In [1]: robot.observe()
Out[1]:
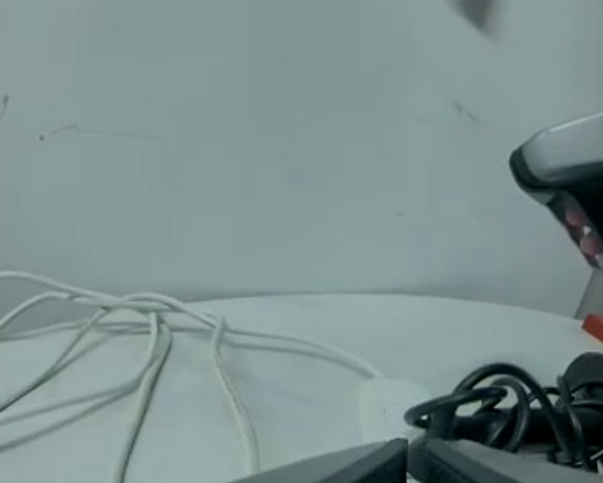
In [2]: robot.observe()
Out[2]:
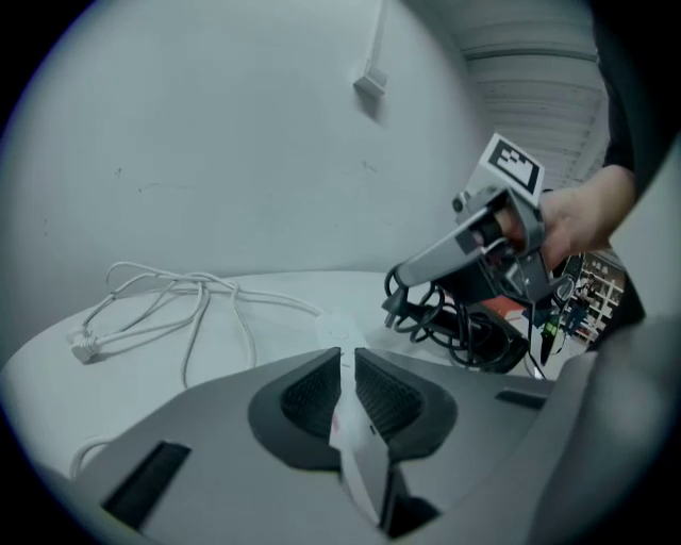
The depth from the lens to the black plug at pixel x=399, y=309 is 15.5 cm.
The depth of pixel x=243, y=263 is 32.5 cm.
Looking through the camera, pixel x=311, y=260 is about 42.4 cm away.
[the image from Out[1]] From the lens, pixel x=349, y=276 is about 41.7 cm away.
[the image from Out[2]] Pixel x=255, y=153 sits 26.1 cm from the camera.
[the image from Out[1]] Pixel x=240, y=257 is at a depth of 36.7 cm.
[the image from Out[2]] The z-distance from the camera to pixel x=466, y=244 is 11.5 cm.
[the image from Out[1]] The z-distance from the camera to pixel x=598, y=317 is 33.3 cm.
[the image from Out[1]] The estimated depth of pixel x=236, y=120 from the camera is 33.1 cm.
